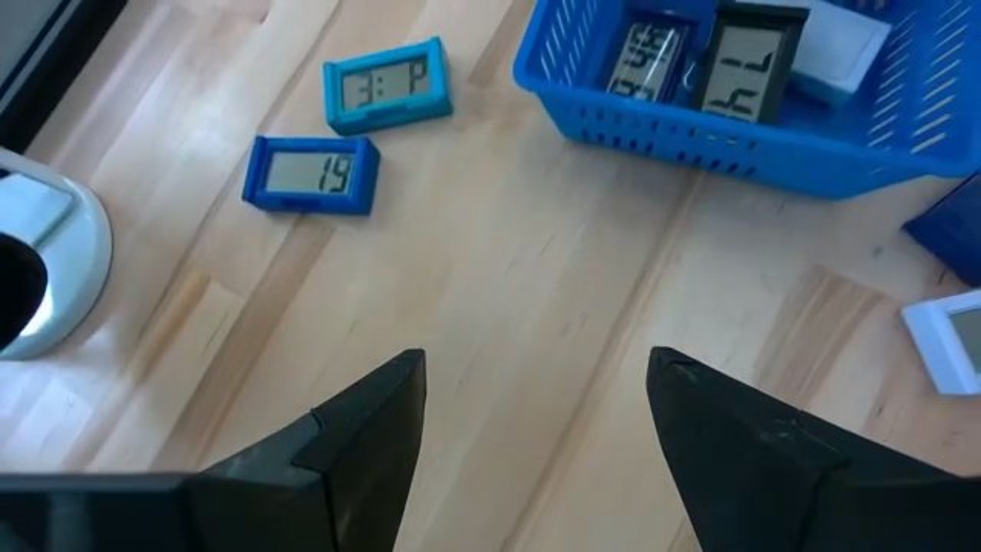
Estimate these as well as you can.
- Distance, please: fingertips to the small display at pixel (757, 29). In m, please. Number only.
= 0.179
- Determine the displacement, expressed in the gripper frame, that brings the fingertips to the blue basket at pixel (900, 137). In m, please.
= right by 0.144; up by 0.043; forward by 0.099
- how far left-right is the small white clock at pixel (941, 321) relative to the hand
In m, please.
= right by 0.153
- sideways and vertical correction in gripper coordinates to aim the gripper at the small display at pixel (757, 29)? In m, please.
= right by 0.096; up by 0.083
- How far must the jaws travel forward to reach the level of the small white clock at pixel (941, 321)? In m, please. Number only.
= 0.068
